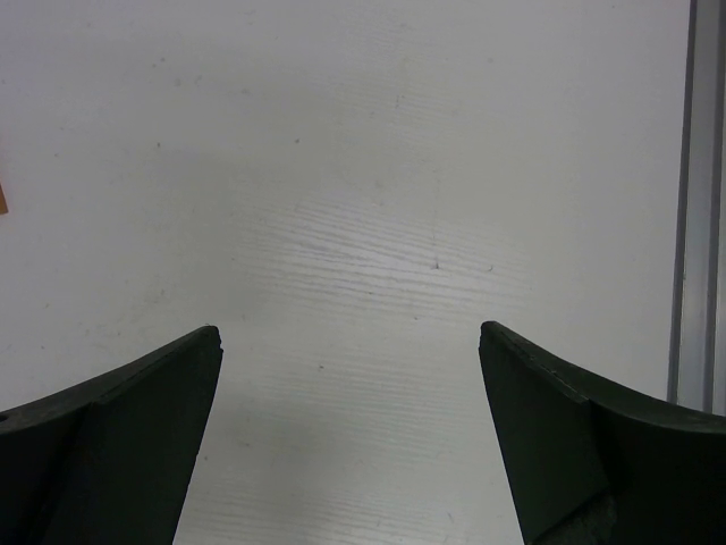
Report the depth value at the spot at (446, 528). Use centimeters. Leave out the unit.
27.5

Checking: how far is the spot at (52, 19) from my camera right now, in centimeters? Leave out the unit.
28.3

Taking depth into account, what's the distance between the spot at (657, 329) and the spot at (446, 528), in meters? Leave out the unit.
0.201

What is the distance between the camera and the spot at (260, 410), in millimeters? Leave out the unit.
269

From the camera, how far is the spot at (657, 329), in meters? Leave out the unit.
0.315

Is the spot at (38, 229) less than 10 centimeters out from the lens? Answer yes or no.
No

